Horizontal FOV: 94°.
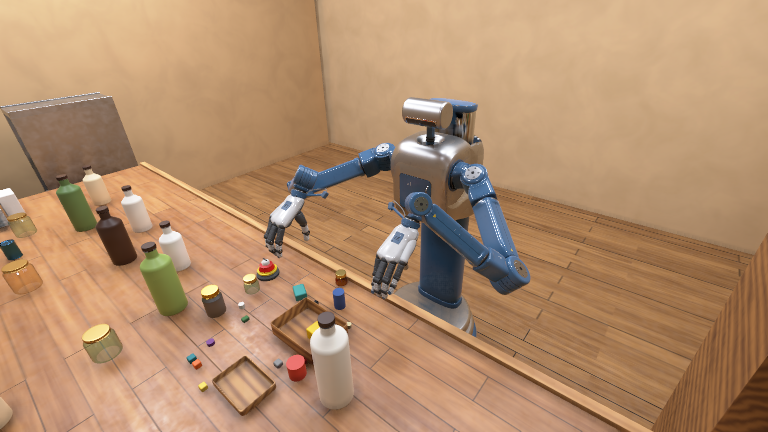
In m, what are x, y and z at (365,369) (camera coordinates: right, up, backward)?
(-0.064, -0.528, -1.244)

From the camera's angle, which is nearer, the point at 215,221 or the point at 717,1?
the point at 215,221

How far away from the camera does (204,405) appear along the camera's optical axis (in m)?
1.14

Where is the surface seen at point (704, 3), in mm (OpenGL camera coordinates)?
(2407, 1596, -2714)

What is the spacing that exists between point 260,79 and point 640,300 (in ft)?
15.55

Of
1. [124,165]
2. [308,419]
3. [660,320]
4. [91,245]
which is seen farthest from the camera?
[124,165]

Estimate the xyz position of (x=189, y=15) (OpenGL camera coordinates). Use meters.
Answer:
(-2.093, 2.158, -3.890)

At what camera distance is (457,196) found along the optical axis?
1718mm

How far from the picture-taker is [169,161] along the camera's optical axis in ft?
13.69

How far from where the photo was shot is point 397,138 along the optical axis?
512.2 cm

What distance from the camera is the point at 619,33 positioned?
3100 mm

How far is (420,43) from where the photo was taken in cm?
431.6

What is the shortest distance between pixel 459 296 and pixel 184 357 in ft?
4.92

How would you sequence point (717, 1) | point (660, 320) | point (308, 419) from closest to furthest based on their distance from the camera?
point (308, 419)
point (660, 320)
point (717, 1)

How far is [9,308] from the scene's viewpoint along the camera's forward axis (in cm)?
154.9

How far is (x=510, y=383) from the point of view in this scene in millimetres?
1185

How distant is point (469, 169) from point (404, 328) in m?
0.72

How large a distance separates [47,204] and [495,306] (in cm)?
316.3

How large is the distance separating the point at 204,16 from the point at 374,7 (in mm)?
1980

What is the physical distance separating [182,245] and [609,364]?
98.66 inches

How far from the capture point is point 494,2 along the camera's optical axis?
3626 millimetres

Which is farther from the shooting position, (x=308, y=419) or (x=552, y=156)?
(x=552, y=156)

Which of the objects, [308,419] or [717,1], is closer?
[308,419]
